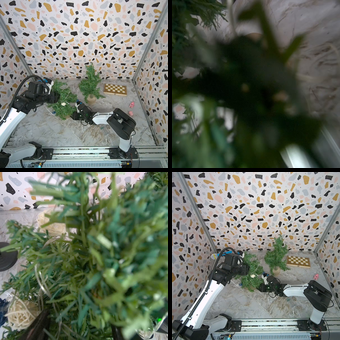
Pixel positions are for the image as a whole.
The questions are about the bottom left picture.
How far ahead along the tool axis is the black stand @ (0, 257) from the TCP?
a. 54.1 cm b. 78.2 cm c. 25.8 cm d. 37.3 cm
c
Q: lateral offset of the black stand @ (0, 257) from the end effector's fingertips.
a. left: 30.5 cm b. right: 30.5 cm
a
